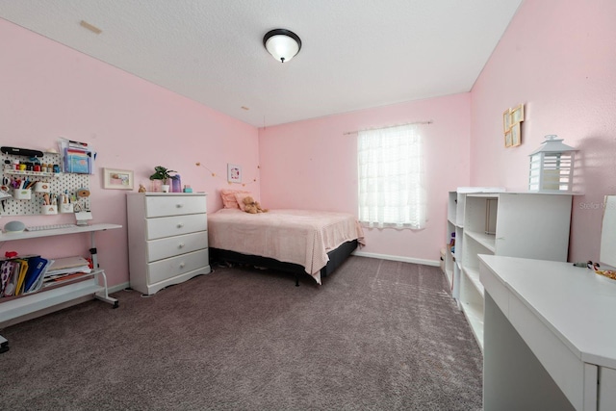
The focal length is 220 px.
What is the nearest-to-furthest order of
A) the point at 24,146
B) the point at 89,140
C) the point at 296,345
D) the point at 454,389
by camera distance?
the point at 454,389 → the point at 296,345 → the point at 24,146 → the point at 89,140

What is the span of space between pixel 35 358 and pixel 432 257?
12.7 feet

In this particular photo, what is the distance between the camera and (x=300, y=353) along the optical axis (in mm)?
1390

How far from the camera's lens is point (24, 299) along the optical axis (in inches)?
65.0

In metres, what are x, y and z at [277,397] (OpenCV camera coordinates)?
(-0.15, 0.97, 1.10)

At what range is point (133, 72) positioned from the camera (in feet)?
7.78

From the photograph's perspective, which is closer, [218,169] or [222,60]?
[222,60]

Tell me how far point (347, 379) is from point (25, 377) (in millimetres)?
1802

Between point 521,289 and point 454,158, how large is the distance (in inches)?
108

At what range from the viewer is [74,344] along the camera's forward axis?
148 cm

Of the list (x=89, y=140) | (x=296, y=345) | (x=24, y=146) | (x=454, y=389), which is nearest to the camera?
(x=454, y=389)

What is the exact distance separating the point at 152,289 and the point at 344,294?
1.95 meters

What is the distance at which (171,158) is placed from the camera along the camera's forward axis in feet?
9.21

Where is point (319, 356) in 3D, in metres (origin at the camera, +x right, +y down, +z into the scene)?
(0.07, 0.95, 1.36)

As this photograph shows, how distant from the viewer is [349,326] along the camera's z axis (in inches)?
65.5

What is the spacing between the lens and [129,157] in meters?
2.40

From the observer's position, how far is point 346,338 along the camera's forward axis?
1532mm

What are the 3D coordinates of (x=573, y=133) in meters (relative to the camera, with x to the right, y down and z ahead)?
(1.35, -0.37, 1.10)

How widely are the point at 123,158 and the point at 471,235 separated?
344cm

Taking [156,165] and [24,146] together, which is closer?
[24,146]

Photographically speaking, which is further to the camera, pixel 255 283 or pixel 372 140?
pixel 372 140

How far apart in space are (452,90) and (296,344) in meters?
3.40

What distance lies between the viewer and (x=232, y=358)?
135 cm
